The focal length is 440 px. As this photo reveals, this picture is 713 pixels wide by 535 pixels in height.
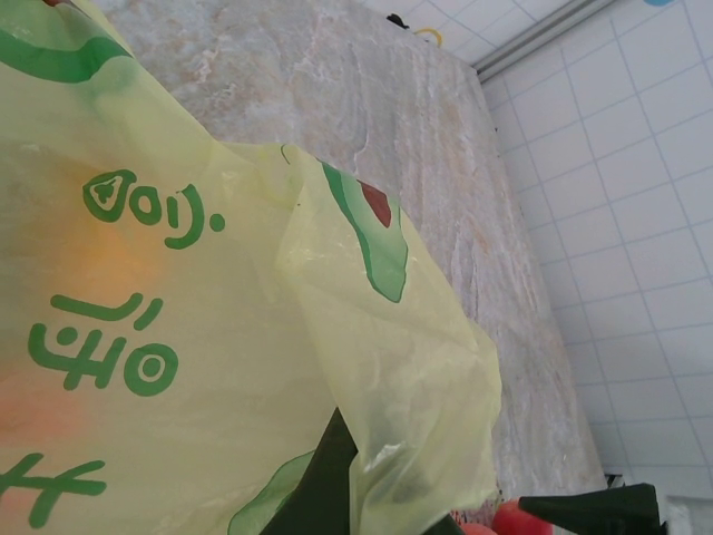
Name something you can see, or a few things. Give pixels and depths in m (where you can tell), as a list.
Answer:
- bag (223,311): 0.232 m
- red fruit (517,519)

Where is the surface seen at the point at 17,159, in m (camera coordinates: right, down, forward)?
(-0.156, -0.050, 0.199)

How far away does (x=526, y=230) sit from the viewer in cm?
70.0

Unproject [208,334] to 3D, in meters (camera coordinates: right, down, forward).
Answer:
(-0.076, 0.034, 0.227)

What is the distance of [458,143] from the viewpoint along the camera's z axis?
607 millimetres

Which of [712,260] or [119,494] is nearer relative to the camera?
[119,494]

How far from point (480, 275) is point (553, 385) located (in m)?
0.209

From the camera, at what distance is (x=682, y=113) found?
2.004 feet

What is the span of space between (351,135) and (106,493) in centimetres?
35.1

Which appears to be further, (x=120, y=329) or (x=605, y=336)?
(x=605, y=336)

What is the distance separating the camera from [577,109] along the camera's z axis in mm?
697

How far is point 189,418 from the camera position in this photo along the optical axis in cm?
21.2

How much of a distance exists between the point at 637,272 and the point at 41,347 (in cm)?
73.7

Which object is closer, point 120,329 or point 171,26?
point 120,329

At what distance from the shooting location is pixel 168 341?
0.216m

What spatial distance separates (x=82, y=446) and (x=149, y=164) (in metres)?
0.136

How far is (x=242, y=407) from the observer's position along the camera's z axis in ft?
0.739

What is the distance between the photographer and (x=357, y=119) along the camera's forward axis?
444 mm
